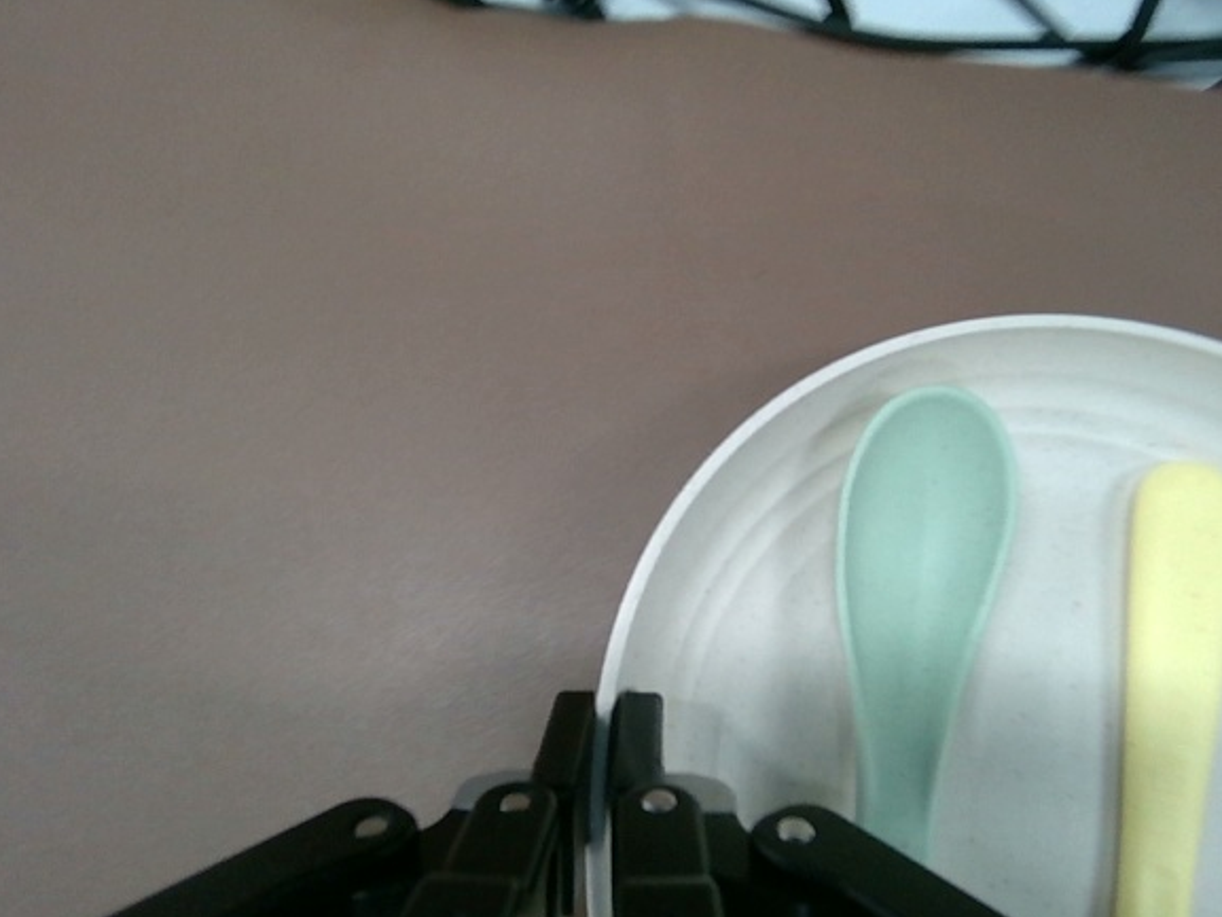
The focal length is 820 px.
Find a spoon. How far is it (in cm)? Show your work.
Pixel: (924, 562)
Edges: (836, 601), (979, 633)
Size in pixels = √((979 - 836)² + (633 - 601)²) = 147 px
Physical size ≈ 3.1 cm
Depth = focal length · physical size / size in pixels = 820 · 3.1 / 147 = 17.3 cm
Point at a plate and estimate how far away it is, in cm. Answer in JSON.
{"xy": [759, 583], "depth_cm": 17.8}
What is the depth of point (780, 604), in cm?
17.7
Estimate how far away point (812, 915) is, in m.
0.102
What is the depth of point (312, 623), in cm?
20.0
